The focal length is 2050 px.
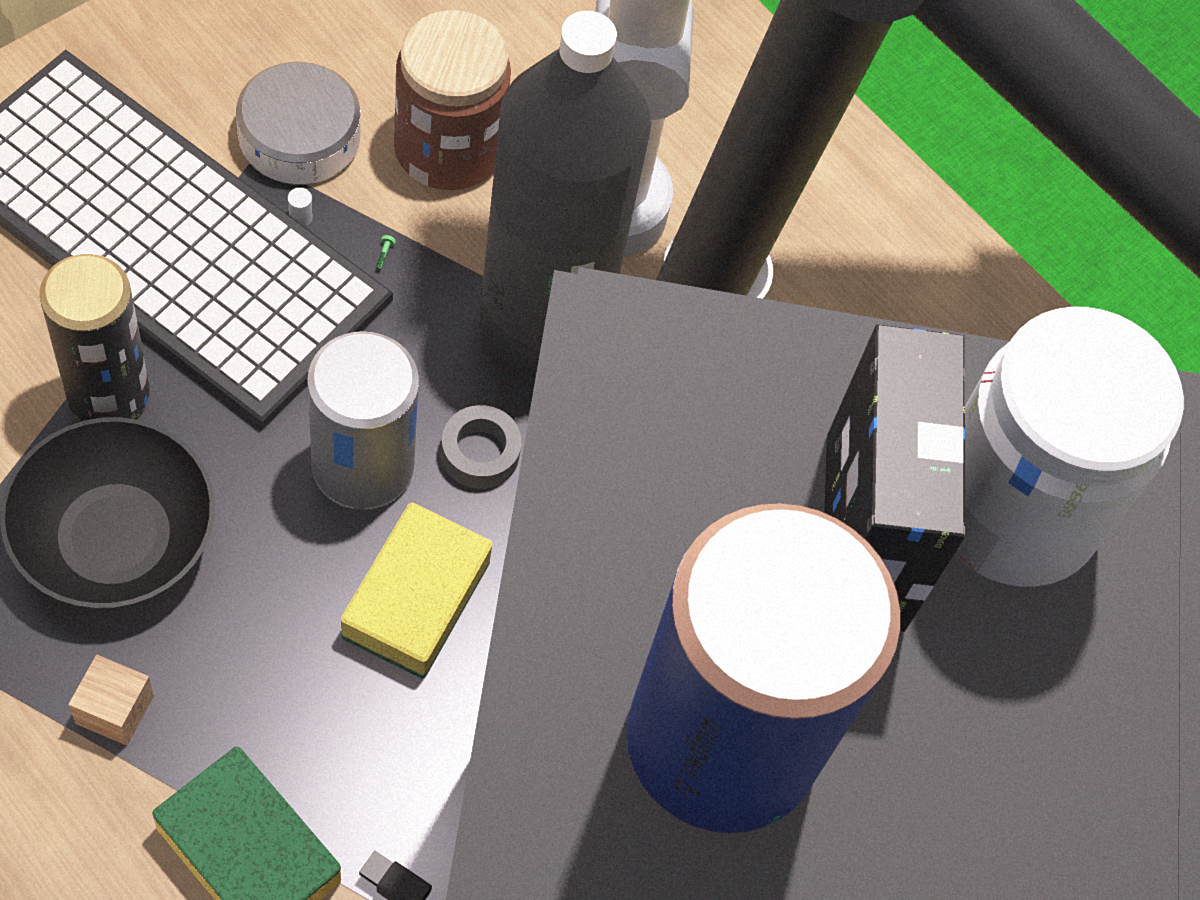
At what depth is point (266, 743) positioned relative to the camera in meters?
1.242

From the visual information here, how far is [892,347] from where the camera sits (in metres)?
0.672

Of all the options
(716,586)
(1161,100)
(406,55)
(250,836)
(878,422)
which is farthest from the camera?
(406,55)

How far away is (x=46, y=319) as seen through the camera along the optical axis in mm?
1222

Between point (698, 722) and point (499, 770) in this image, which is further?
point (499, 770)

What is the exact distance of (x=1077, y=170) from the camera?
2602 millimetres

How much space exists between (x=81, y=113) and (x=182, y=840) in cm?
52.6

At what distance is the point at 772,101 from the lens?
0.844 metres

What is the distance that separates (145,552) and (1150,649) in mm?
738

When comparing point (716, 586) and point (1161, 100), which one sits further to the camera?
point (1161, 100)

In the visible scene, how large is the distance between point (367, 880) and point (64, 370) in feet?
1.195

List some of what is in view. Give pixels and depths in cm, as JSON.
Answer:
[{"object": "cap", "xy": [300, 206], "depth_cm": 138.7}]

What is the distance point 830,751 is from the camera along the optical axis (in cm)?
62.5

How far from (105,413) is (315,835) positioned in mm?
310

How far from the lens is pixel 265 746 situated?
4.071 ft

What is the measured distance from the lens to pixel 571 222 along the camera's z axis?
120.8cm

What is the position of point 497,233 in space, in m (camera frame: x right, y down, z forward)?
(-0.063, -0.133, 1.262)

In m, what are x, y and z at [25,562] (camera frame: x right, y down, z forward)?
(-0.349, 0.068, 1.247)
